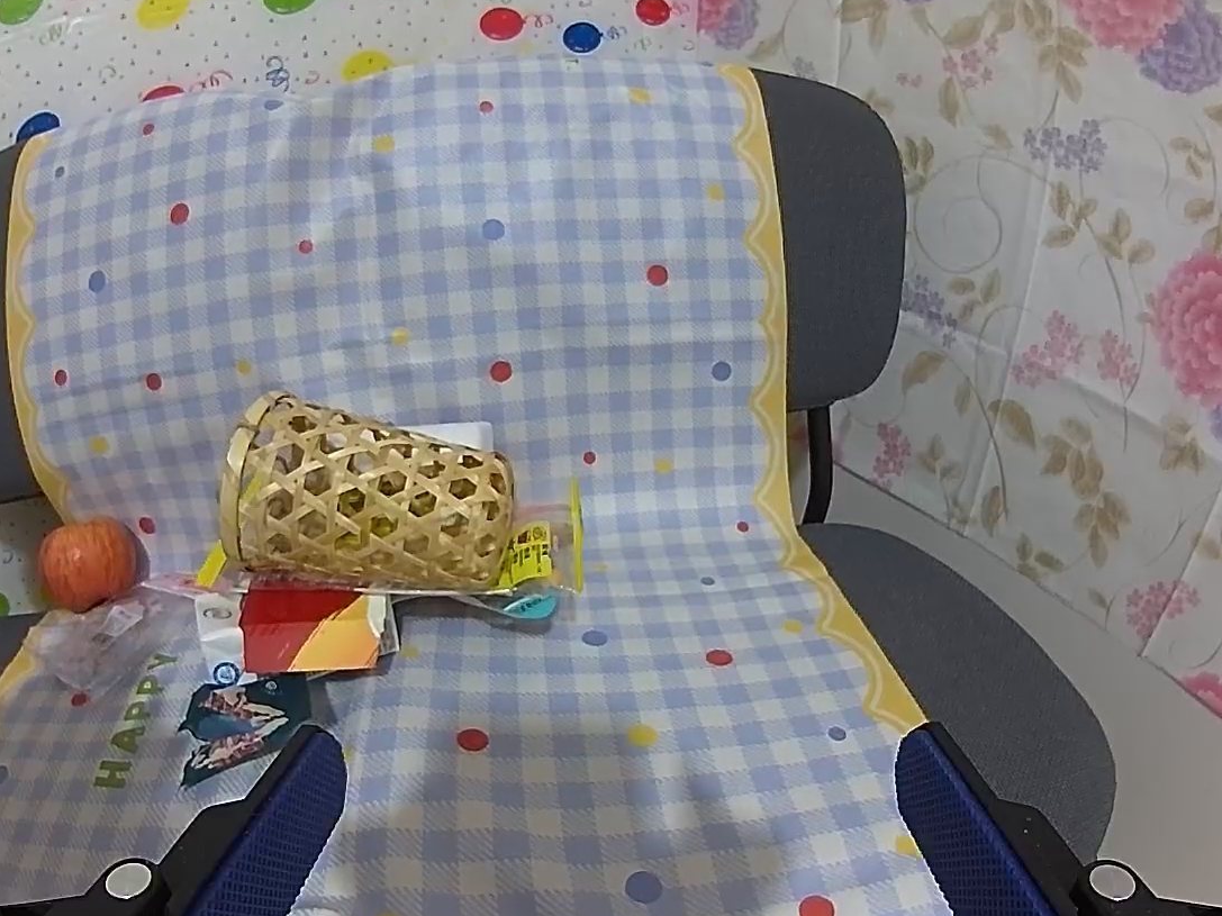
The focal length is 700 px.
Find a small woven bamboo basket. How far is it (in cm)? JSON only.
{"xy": [326, 492], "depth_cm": 29.7}
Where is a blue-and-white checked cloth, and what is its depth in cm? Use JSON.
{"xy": [669, 888], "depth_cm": 26.3}
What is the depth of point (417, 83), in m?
0.398
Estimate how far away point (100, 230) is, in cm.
34.9
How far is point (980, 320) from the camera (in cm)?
53.3
